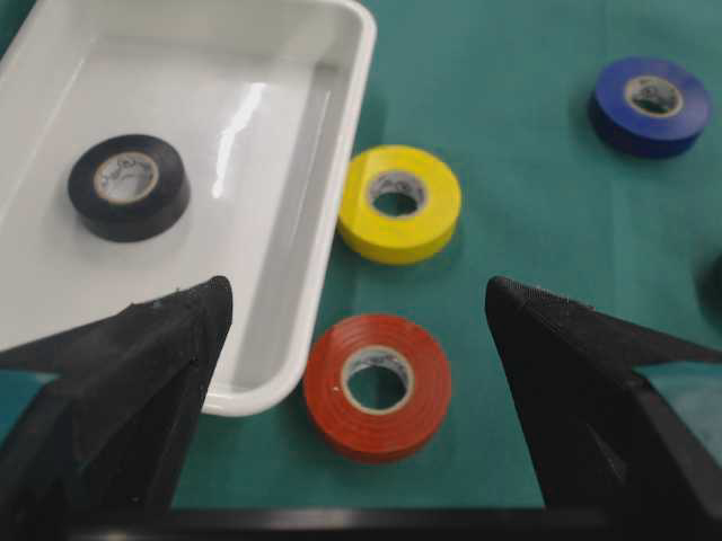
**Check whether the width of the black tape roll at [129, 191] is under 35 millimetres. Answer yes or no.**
no

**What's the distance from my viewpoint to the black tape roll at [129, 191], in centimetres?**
42.3

